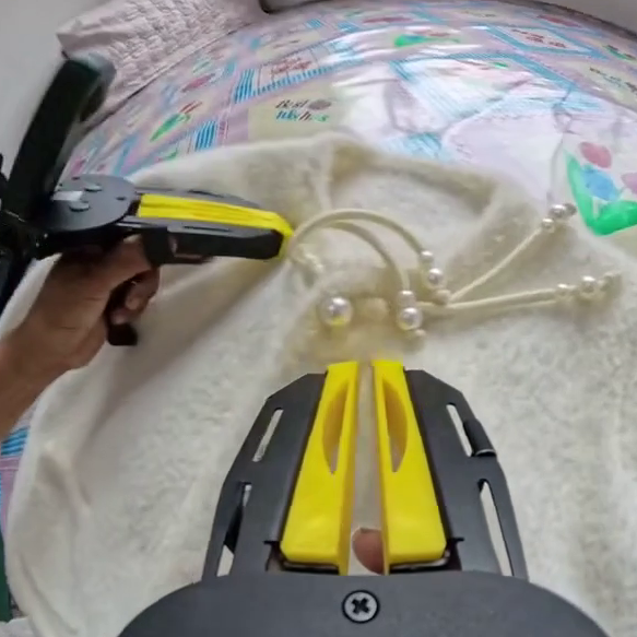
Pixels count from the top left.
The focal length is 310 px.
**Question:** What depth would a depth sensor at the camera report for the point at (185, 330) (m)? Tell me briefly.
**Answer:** Looks like 0.232 m.

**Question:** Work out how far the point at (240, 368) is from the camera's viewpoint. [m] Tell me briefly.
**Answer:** 0.193 m, roughly.

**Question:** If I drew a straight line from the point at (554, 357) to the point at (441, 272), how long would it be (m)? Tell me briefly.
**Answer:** Roughly 0.079 m.

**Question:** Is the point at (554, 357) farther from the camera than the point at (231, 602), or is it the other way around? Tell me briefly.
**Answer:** It's the point at (554, 357).

